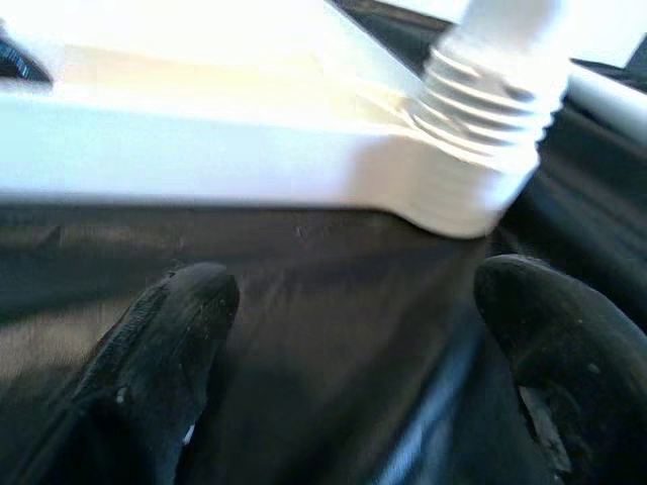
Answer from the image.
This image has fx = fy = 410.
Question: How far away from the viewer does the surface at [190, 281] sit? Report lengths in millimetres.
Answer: about 82 mm

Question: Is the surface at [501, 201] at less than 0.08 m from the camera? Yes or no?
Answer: no

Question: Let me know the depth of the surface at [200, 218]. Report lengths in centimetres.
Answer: about 15.8 cm

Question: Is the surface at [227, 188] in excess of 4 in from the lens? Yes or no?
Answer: yes

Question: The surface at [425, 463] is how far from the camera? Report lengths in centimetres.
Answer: about 9.8 cm

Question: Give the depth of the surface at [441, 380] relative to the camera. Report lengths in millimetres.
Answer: about 117 mm

